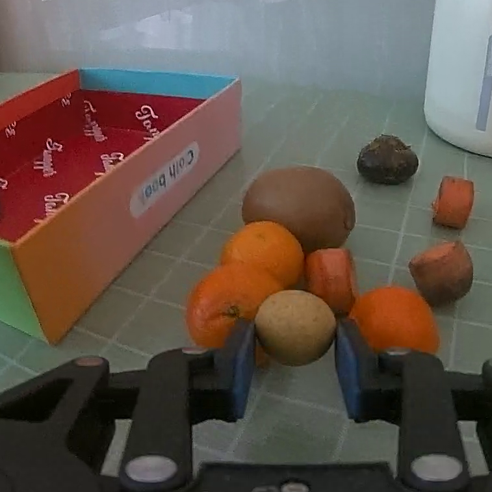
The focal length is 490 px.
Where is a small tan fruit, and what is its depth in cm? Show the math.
Location: (296, 327)
Edge pixels: (264, 301), (324, 353)
Size in the image = √((324 - 264)² + (353 - 301)²) = 79 px
True size ≈ 2.2 cm
Depth = focal length × true size / size in the image = 490 × 2.2 / 79 = 13.6 cm
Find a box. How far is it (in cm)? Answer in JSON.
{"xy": [60, 243], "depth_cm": 19.7}
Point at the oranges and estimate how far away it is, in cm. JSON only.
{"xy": [262, 253], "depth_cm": 21.5}
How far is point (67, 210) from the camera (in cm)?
19.7
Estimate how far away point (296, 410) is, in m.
0.181
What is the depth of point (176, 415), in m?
0.070
